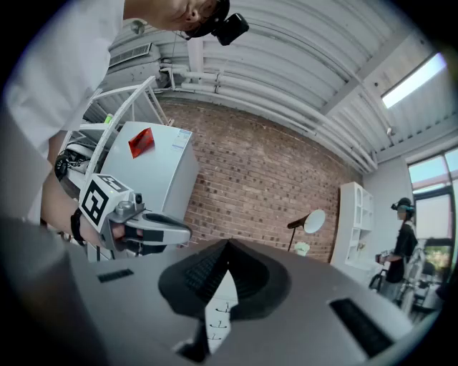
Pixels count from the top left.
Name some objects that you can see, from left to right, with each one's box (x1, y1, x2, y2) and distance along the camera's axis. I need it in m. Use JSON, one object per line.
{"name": "white refrigerator", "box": [101, 122, 199, 220], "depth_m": 0.483}
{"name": "red package", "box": [129, 128, 154, 158], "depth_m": 0.490}
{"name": "floor lamp", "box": [287, 209, 326, 252], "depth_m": 0.512}

